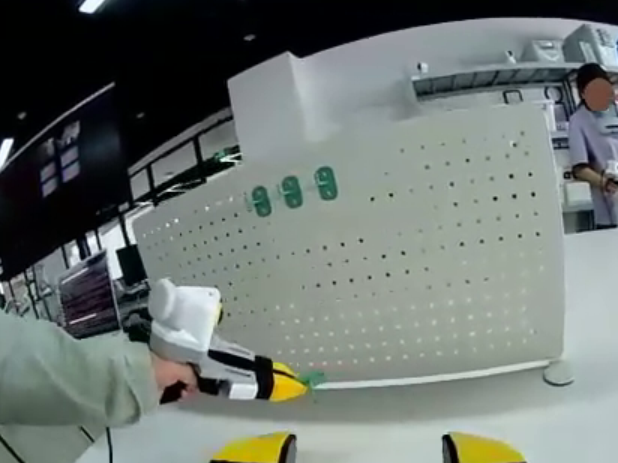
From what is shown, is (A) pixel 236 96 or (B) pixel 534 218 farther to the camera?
(A) pixel 236 96

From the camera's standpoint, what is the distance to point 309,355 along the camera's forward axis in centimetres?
48.0

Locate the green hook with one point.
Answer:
(312, 378)

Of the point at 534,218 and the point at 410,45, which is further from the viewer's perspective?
the point at 410,45

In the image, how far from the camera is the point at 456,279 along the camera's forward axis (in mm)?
375

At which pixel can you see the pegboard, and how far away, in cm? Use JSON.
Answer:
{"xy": [390, 271], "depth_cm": 40.6}

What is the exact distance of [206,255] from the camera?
0.516m

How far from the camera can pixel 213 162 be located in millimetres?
4104

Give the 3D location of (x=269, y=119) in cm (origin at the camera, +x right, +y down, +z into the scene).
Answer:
(-40.3, -107.9, 289.9)

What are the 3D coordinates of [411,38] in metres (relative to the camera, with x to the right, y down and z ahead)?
(0.852, -1.880, 2.495)

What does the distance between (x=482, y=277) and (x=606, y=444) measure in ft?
0.882

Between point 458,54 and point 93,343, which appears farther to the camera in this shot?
point 458,54

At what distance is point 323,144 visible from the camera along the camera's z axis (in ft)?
1.342

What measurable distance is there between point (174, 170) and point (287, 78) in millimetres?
2427

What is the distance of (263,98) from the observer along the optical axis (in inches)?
113.95

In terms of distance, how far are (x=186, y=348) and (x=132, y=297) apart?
2.963 m

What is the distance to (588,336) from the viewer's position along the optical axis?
13.87 inches

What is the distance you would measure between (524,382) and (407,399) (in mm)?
173

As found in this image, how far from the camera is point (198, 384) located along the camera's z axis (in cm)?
28.8
